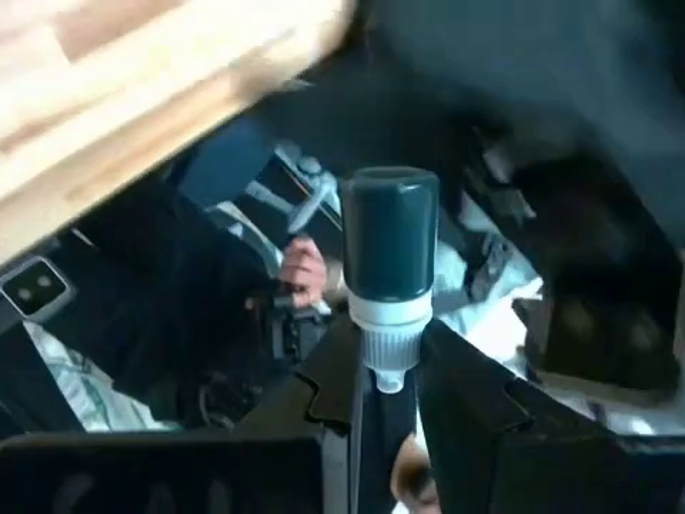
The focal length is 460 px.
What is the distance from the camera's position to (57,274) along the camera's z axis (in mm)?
421

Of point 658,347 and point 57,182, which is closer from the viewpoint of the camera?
point 658,347

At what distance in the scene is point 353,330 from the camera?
95 mm

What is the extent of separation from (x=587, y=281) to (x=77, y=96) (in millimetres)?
327

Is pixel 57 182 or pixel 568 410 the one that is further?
pixel 57 182

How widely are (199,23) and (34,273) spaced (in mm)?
261

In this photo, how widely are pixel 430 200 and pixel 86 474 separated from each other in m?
0.065

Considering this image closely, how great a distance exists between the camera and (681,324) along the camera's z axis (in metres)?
0.121

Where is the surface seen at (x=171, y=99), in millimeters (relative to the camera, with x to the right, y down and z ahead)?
(-145, -134, 398)

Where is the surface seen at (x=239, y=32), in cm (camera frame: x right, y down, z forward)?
(-8.7, -18.9, 39.1)

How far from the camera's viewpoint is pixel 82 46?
28.2 cm

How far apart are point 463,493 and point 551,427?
0.069 ft

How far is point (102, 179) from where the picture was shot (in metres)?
0.421

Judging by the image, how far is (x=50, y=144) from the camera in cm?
33.3

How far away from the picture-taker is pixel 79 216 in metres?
0.442

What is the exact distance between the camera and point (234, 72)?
0.438m

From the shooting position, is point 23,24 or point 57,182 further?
point 57,182

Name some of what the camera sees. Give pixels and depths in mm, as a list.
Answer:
- small dropper bottle (387, 271): 85 mm
